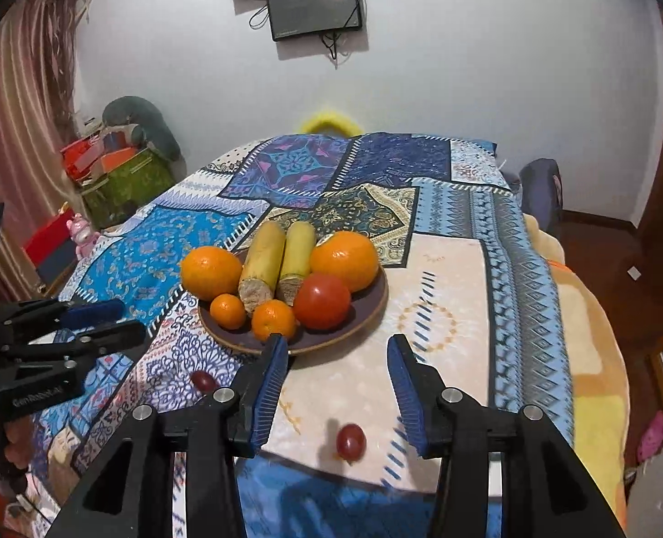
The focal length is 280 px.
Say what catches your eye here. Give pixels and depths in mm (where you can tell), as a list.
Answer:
- tomato (321,300): 219 mm
- dark plate (343,332): 224 mm
- wall screen (315,5)

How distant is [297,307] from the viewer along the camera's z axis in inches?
8.92

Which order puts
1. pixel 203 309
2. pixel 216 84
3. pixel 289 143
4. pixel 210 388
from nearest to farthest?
pixel 210 388 → pixel 203 309 → pixel 289 143 → pixel 216 84

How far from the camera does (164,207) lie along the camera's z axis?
0.485 metres

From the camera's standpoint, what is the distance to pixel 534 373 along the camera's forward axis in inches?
7.13

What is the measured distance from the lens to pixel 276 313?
0.700 ft

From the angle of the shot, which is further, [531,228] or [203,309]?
[531,228]

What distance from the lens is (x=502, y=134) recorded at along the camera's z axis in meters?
1.048

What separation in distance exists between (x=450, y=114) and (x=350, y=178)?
0.938 meters

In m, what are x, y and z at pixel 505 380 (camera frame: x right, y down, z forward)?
(0.143, 0.091, 0.185)

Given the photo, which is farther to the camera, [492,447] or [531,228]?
[531,228]

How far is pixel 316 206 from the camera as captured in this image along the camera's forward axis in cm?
44.6

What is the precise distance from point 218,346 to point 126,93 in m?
1.847

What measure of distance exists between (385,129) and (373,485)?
132.3cm

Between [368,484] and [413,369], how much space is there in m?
0.124

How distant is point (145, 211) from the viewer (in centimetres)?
48.1

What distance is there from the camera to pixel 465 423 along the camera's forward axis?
0.060 m

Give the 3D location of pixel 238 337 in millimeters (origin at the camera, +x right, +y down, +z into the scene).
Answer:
(-79, 58, 225)
